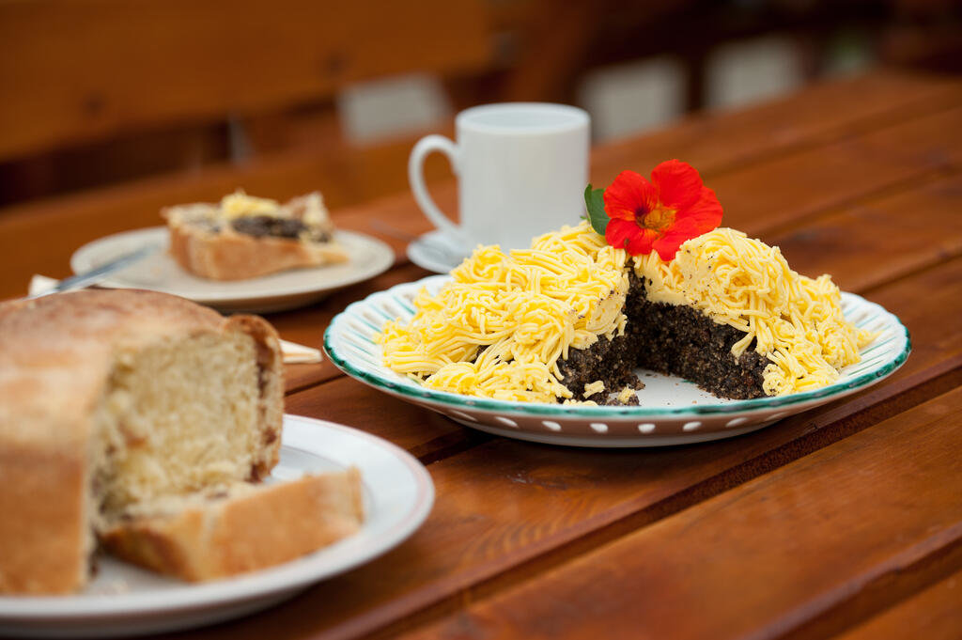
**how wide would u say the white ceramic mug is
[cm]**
9.0 centimetres

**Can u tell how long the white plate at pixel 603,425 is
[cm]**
26.1 centimetres

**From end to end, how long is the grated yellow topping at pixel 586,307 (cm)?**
23.9 centimetres

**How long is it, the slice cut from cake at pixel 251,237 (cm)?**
10.2 centimetres

